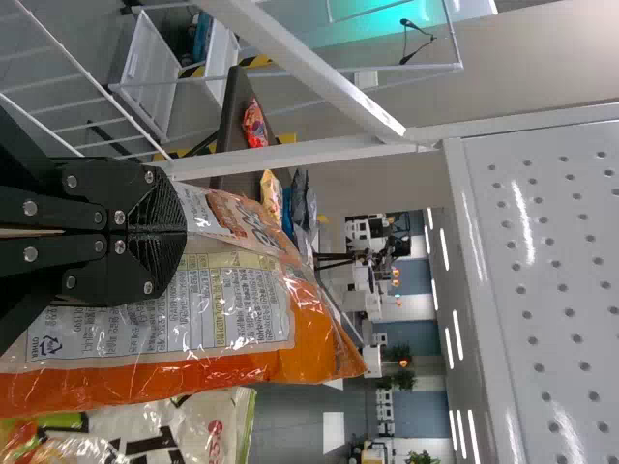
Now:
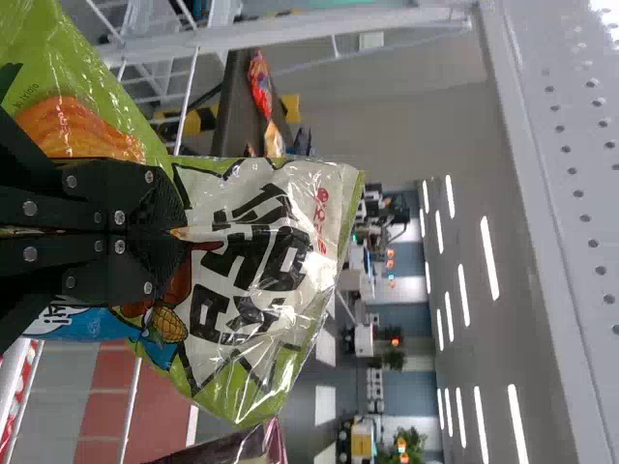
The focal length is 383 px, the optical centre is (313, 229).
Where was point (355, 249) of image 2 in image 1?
[360, 270]
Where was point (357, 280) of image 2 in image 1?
[363, 301]
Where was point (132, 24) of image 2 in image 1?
[132, 72]
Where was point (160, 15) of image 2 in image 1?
[159, 61]
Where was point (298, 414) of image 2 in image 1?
[306, 442]
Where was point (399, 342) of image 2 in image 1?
[408, 362]
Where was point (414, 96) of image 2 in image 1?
hidden
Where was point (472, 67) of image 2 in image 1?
[465, 101]
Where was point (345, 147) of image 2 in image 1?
[344, 180]
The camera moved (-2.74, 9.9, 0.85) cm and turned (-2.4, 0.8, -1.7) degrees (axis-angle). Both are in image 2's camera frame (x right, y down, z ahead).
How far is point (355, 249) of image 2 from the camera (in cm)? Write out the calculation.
Same point in image 1: (360, 270)
Lens distortion: small
Without the rotation = (360, 270) rotated by (2.4, -0.8, 1.7) degrees = (353, 255)
Shift in y = 255 - 249 = 6 px, too small to triangulate
Depth by eye ≈ 713.7 cm
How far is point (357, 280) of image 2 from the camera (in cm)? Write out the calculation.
Same point in image 1: (363, 301)
Lens distortion: small
Without the rotation = (363, 301) rotated by (2.4, -0.8, 1.7) degrees = (355, 286)
Shift in y = 286 - 280 = 6 px, too small to triangulate
Depth by eye ≈ 709.2 cm
